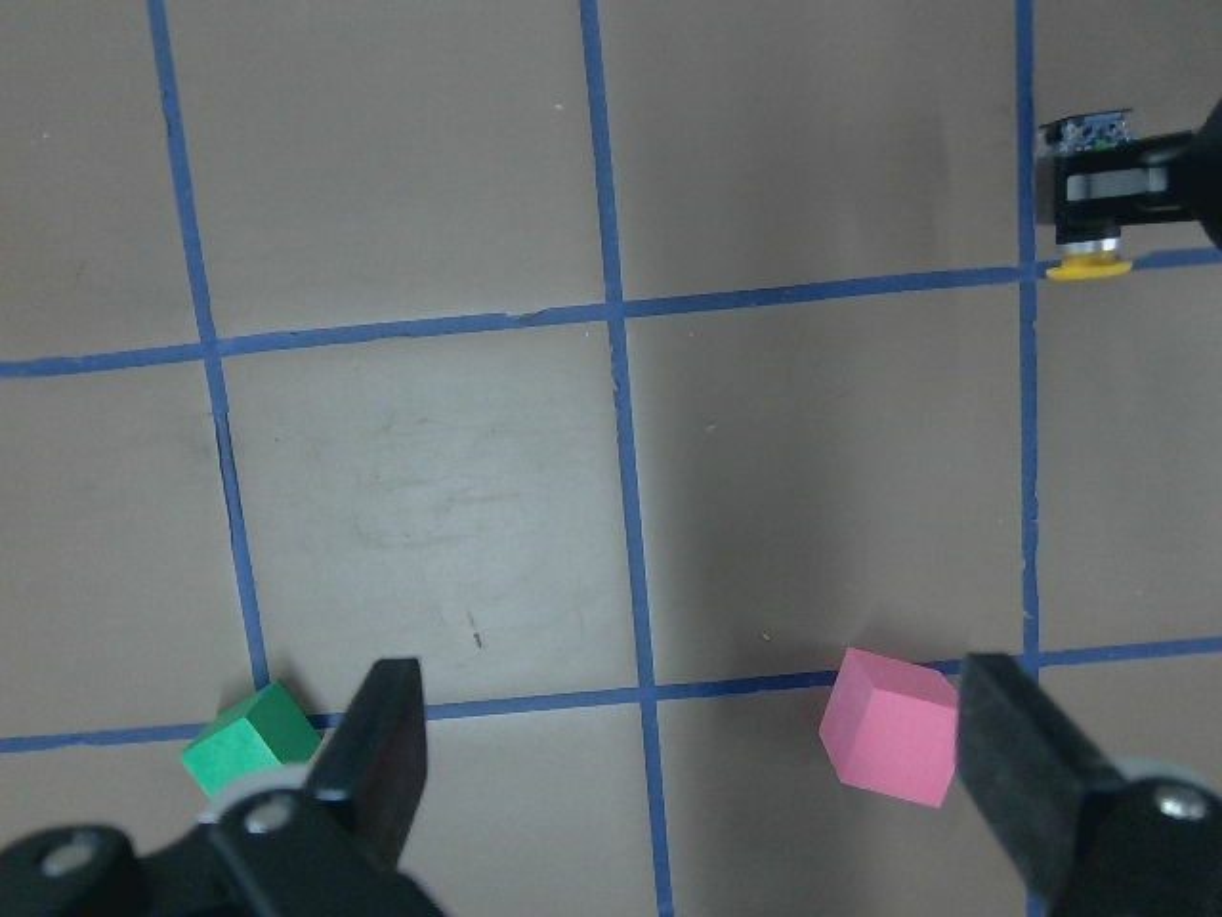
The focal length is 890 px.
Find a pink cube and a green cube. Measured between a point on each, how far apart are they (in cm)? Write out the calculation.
Pink cube: pixel (892, 711), depth ≈ 49.1 cm
Green cube: pixel (264, 730), depth ≈ 51.9 cm
Offset in the image plane ≈ 35.7 cm
Depth offset = 51.9 - 49.1 = 2.8 cm
Total distance = √(offset in the image plane² + depth offset²) = √(35.7² + 2.8²) = 35.8 cm
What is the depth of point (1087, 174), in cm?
37.4
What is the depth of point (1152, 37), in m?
0.490
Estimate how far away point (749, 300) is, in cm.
51.5
